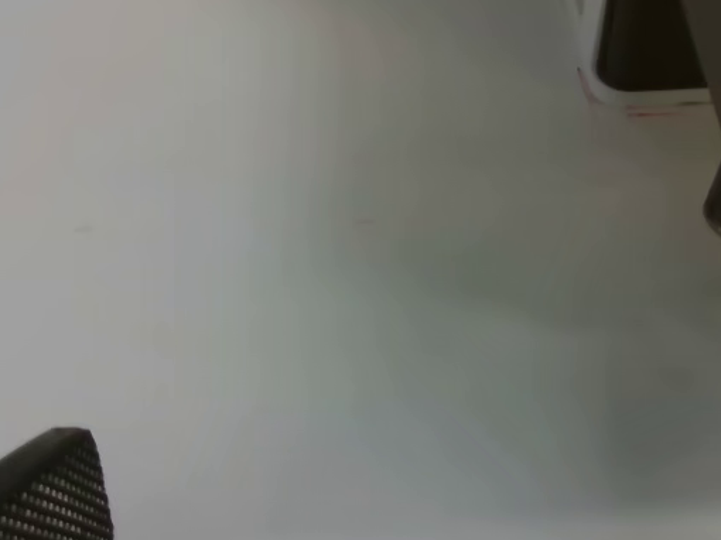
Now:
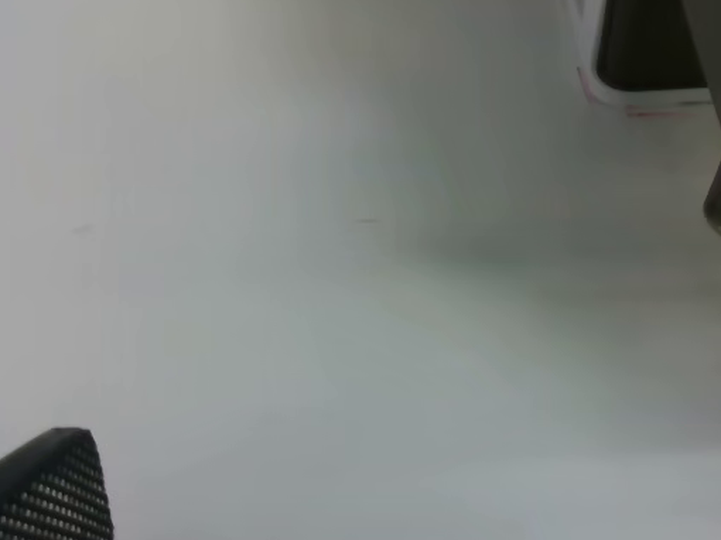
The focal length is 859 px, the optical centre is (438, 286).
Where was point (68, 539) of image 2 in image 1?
on the gripper
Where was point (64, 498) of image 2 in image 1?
on the gripper
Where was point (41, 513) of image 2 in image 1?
on the gripper
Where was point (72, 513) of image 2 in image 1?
on the gripper
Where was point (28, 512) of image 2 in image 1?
on the gripper
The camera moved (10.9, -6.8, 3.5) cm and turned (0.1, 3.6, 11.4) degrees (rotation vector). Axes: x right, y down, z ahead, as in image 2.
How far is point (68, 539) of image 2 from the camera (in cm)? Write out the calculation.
Match in image 1: it moves with the camera, so can't triangulate
Depth: about 11.1 cm
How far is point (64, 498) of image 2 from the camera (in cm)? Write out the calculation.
Match in image 1: it moves with the camera, so can't triangulate
Depth: about 10.9 cm
